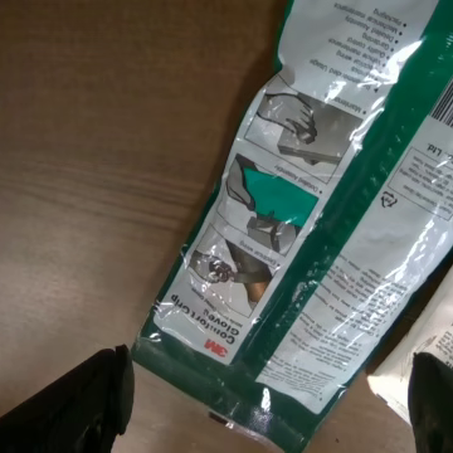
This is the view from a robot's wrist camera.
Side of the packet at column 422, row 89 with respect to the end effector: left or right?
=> right
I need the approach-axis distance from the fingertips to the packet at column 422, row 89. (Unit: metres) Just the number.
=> 0.123
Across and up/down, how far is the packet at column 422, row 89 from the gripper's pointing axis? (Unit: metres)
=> right by 0.073; up by 0.050
